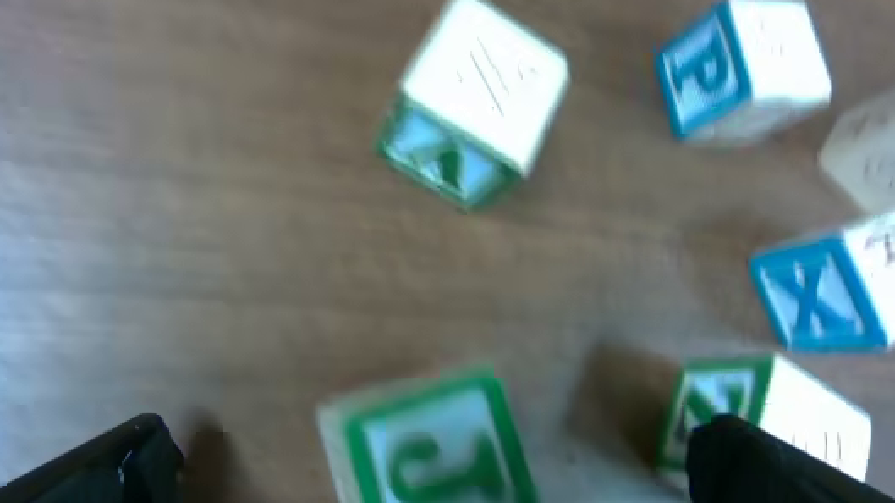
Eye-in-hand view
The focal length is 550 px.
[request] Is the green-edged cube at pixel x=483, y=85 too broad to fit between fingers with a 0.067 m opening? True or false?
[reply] False
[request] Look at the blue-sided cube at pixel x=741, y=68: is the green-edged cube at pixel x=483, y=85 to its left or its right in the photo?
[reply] left
